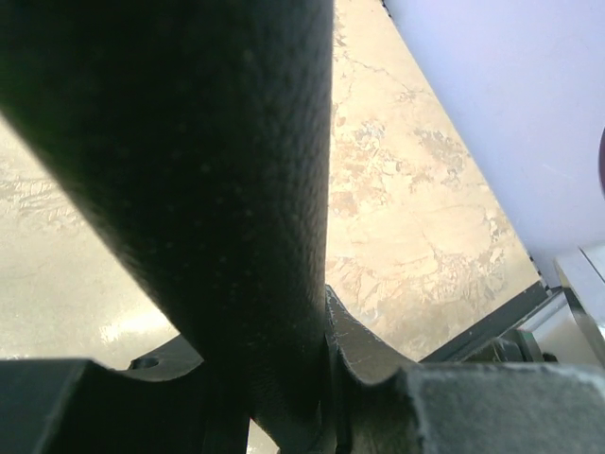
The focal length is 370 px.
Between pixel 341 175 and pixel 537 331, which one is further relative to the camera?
pixel 537 331

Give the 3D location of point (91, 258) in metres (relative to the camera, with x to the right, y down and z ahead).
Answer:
(-0.213, 0.028, 0.358)

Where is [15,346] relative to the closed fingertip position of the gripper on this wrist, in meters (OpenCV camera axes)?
(-0.239, 0.074, 0.159)

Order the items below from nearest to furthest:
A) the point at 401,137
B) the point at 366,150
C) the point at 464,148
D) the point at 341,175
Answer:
the point at 341,175 → the point at 366,150 → the point at 401,137 → the point at 464,148

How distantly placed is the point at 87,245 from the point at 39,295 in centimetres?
6.0

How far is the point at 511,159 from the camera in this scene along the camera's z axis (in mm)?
709

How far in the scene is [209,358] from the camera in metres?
0.072

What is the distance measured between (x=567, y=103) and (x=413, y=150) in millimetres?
265

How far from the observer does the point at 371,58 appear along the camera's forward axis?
69.8 cm

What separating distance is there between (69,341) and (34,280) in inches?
2.56

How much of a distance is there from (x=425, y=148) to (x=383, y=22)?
0.316m

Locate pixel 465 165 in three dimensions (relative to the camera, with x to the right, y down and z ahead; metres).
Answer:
(0.298, -0.123, 0.696)

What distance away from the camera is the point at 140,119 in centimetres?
4.3

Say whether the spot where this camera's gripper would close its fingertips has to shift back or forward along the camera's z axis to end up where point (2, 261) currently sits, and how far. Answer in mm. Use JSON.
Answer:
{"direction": "forward", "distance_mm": 177}

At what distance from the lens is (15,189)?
0.351 meters

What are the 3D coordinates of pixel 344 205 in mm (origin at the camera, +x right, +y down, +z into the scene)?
(51, -34, 525)

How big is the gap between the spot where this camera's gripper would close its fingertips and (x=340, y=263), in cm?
34.0

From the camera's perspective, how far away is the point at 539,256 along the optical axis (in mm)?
711

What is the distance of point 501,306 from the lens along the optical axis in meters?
0.588

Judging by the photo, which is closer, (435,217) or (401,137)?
(435,217)

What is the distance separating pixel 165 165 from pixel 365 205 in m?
0.507

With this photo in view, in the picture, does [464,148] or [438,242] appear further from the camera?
[464,148]

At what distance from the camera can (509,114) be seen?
2.272 feet

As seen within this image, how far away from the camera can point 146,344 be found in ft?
1.148

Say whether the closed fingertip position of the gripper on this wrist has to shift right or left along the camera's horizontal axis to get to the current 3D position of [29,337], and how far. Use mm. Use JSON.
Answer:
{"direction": "left", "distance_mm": 232}

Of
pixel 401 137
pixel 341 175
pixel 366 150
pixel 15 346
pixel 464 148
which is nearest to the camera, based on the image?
pixel 15 346

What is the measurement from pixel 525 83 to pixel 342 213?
443 mm
